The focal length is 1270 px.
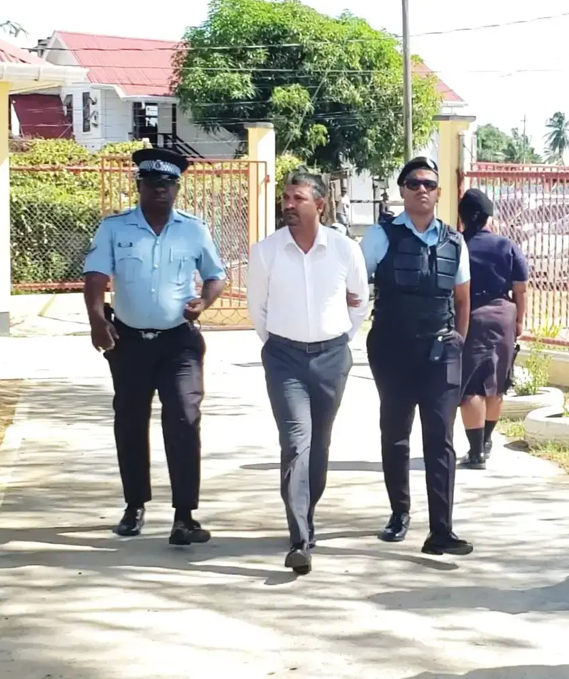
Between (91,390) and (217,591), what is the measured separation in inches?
237

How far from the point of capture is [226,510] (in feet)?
22.1

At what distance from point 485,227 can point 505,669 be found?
12.2ft

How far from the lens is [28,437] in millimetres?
8816

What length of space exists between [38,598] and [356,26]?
118 feet

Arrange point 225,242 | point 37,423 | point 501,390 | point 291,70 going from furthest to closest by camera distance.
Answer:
1. point 291,70
2. point 225,242
3. point 37,423
4. point 501,390

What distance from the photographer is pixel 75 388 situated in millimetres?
11169

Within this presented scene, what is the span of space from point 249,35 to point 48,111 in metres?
14.1

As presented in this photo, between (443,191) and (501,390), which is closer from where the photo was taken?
(501,390)

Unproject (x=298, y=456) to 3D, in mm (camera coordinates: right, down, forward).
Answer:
(62, 509, 5516)

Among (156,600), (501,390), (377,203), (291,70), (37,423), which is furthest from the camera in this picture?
(291,70)

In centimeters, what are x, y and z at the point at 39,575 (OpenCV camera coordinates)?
(-106, 102, 545)

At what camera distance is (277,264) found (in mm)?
5651

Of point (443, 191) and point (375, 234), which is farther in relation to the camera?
point (443, 191)

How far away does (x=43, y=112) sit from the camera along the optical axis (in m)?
49.6

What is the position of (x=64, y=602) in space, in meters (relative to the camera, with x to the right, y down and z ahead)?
(-0.88, 1.05, 5.06)

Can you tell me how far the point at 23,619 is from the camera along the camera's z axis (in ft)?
15.9

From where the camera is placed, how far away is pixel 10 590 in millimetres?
5228

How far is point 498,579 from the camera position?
5.43 metres

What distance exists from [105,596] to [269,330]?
1394 millimetres

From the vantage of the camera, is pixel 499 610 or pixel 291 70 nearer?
pixel 499 610

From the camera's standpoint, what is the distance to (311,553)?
582cm

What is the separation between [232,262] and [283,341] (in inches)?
440
